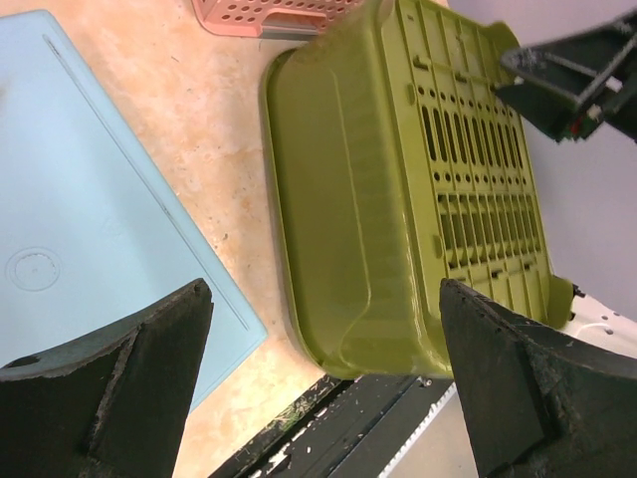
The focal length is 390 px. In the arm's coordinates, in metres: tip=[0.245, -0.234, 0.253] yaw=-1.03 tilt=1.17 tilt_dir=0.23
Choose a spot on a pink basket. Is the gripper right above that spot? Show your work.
Pink basket: at (222, 17)
Where the gripper would land: (170, 304)
Error right in the picture ≈ 0.020 m
Error up in the picture ≈ 0.283 m
Picture right, in the arm's axes = (cos(yaw), sin(yaw)) = (cos(-1.03), sin(-1.03)) = (0.515, -0.857)
Picture up, in the arm's axes = (-sin(yaw), cos(yaw)) = (0.857, 0.515)
Move = error right × picture right + error up × picture up = 0.020 × (0.515, -0.857) + 0.283 × (0.857, 0.515) = (0.253, 0.129) m
Target = tip + move = (0.245, -0.234) + (0.253, 0.129) = (0.498, -0.105) m
Length of the move = √(0.253² + 0.129²) = 0.284 m
Lined up (within 0.02 m)? 0.284 ≥ 0.02, so no
